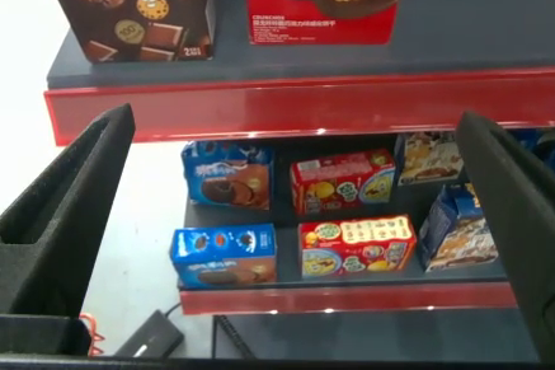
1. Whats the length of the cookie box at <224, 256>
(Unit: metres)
0.126
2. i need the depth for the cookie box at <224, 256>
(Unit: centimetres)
51.1
